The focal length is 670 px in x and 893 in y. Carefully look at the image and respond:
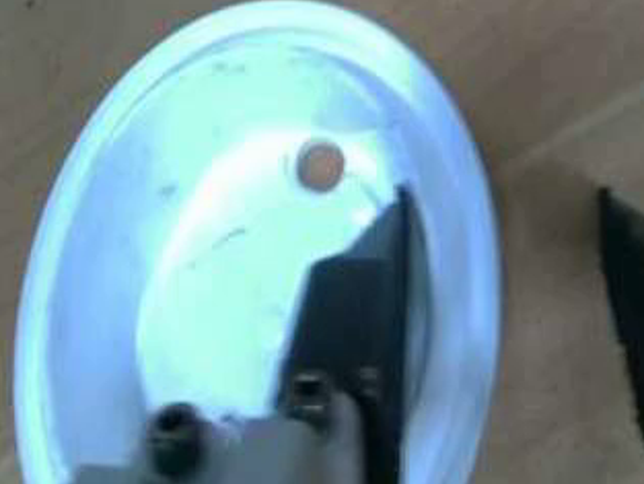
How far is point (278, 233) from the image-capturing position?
159mm

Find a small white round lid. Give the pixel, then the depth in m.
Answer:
[196, 305], 0.162 m

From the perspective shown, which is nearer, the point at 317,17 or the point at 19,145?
the point at 317,17

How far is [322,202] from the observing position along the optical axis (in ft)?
0.51

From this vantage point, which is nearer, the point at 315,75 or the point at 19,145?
the point at 315,75

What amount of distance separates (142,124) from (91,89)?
1.40 inches

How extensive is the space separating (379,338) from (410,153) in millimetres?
52

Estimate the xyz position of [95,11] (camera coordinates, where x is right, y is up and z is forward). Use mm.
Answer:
(-61, 47, 195)

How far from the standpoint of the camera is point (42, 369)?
0.15 meters

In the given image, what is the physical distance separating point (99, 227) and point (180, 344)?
2.7cm

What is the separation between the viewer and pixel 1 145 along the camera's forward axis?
0.20m

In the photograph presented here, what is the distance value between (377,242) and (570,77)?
6.0 centimetres

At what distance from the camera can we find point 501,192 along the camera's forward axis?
146 millimetres

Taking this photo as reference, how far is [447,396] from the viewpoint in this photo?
5.35 inches

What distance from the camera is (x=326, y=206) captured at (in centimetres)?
15.6

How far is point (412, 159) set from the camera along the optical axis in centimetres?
14.6

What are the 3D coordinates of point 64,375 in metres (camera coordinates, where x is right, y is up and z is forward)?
(-0.055, -0.022, 0.155)
